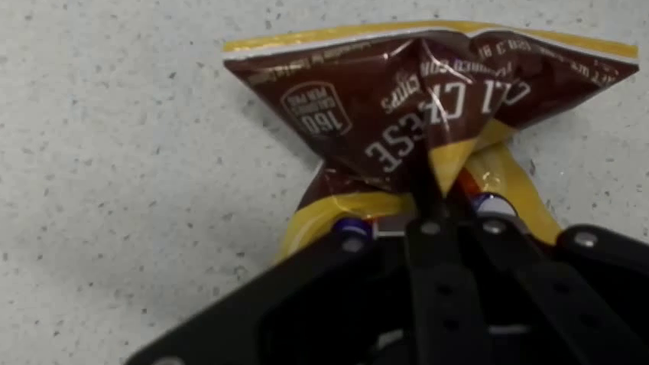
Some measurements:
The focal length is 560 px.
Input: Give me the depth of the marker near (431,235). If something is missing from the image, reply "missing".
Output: missing
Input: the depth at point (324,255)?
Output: Around 115 mm.
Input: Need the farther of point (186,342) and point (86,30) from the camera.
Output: Point (86,30).
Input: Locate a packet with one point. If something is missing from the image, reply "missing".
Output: (355,102)
